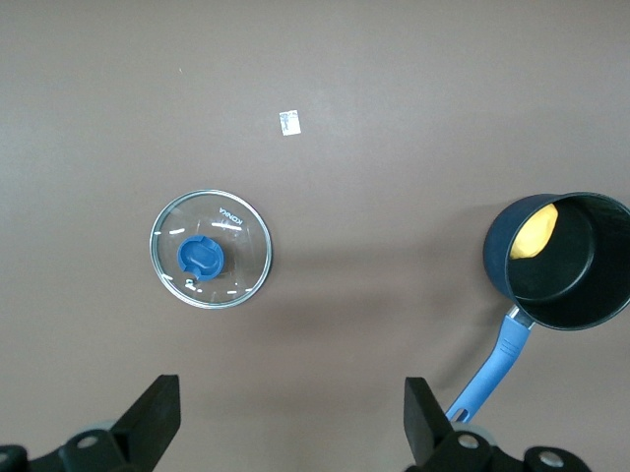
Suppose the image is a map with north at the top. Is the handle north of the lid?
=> no
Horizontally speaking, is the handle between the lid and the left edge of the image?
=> no
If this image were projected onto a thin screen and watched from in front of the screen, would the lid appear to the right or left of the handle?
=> left
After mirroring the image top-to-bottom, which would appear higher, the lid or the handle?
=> the handle
